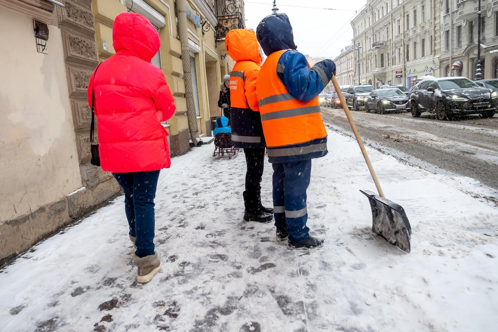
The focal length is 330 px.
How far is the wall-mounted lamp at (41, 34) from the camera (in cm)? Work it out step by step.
Edges: (40, 21), (43, 53)
Physical span ≈ 32.7 cm
Span in the image = √((43 - 40)² + (53 - 21)²) = 32 px
Distance from the camera = focal length · physical span / span in the image = 330 · 32.7 / 32 = 337.2 cm
